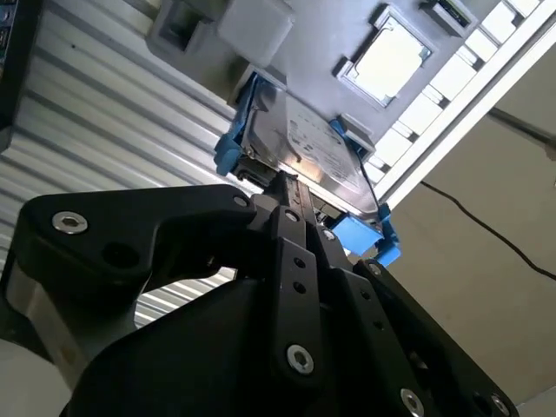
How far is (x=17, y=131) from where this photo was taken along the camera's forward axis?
0.338 meters

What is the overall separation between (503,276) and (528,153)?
63.9 centimetres

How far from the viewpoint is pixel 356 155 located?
280 millimetres

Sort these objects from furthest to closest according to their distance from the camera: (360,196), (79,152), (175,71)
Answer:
(79,152) > (175,71) > (360,196)

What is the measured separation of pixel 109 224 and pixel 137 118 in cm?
28.0

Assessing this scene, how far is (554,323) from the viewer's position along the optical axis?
1.783 m

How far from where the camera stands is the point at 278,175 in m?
0.164

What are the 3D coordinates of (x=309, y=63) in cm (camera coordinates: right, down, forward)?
(2.8, -11.9, 28.6)

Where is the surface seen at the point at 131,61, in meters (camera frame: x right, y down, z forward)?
(-0.127, -0.128, 0.299)

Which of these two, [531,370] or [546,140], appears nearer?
[546,140]

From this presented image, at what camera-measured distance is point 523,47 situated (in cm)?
29.1

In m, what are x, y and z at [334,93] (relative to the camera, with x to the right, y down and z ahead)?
(0.050, -0.099, 0.299)

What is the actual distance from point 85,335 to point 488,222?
62.90 inches

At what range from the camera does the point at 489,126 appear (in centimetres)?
115.5

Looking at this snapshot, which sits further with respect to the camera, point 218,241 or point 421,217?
point 421,217

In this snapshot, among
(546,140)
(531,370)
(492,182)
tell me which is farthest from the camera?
(531,370)

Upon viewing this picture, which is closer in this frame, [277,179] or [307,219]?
[307,219]

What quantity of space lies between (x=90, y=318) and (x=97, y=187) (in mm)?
338

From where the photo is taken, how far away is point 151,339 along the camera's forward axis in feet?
0.210

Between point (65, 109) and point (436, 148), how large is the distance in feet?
1.180

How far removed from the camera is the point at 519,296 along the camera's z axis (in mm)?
1657

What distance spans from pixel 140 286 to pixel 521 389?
2.826 metres

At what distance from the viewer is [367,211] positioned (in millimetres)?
203
